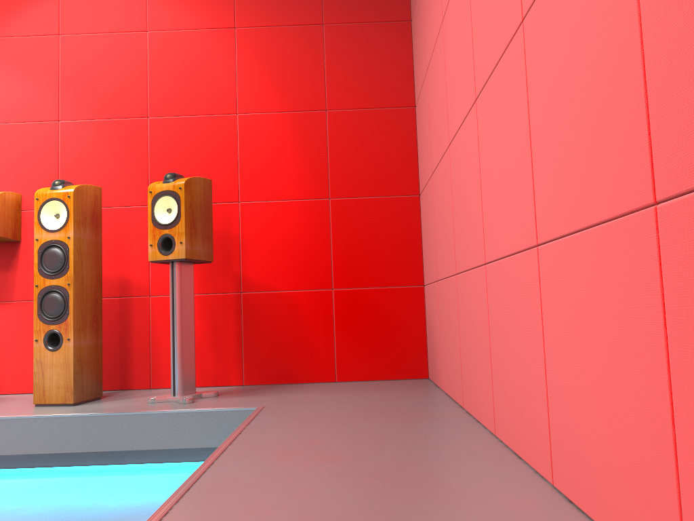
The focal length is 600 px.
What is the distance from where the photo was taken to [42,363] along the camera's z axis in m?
2.74

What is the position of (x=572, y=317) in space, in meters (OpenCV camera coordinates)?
(0.41, 0.10, 1.10)

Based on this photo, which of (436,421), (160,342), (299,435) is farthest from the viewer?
(160,342)

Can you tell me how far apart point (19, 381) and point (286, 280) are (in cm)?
154

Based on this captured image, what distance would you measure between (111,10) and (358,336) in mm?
2313

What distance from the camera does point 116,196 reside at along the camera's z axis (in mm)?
3329

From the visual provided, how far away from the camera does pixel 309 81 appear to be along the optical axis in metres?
3.38

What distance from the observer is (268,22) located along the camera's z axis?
3.41 m

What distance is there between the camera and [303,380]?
10.6ft

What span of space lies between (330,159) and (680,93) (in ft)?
8.83

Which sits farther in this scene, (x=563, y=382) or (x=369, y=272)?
(x=369, y=272)

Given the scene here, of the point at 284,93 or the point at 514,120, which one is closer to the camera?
the point at 514,120

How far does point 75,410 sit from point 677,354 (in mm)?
2457

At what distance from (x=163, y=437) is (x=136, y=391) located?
80cm

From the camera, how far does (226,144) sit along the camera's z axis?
335 centimetres

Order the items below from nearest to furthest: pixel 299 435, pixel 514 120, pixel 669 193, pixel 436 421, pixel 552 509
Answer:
pixel 669 193
pixel 552 509
pixel 514 120
pixel 299 435
pixel 436 421

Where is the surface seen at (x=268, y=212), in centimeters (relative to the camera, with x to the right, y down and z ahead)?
(-43, -26, 332)

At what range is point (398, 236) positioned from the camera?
130 inches

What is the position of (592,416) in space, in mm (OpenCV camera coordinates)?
(417, 265, 1022)

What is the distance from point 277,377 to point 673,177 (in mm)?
2717

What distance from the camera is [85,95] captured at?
11.1 ft

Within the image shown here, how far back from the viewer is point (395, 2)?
3.41 metres

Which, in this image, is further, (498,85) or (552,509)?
(498,85)
